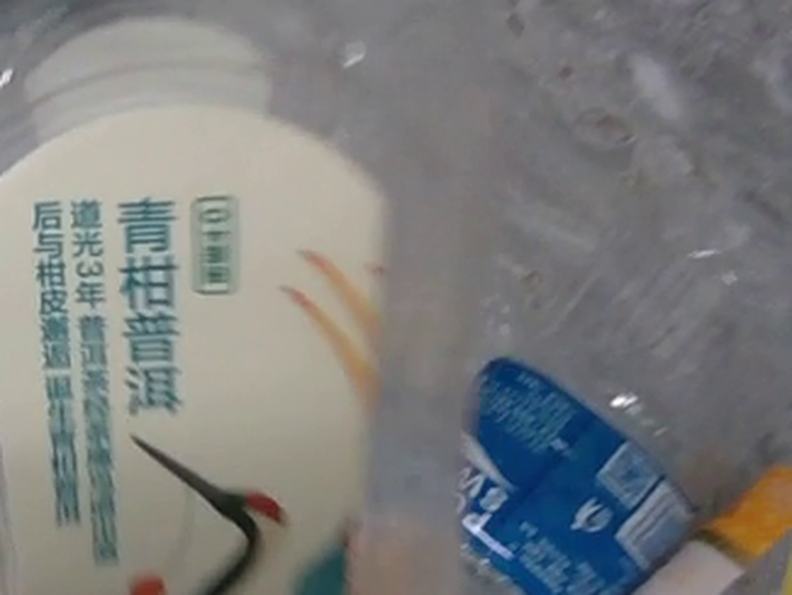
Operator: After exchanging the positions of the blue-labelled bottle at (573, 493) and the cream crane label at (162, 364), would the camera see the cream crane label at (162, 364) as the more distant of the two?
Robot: Yes
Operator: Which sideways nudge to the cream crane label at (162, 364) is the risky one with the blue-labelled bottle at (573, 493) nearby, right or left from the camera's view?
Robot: Right
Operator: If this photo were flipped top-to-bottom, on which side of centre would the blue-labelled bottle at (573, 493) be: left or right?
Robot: Right
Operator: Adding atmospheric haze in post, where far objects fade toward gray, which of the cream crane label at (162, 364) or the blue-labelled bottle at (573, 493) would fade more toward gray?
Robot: The blue-labelled bottle
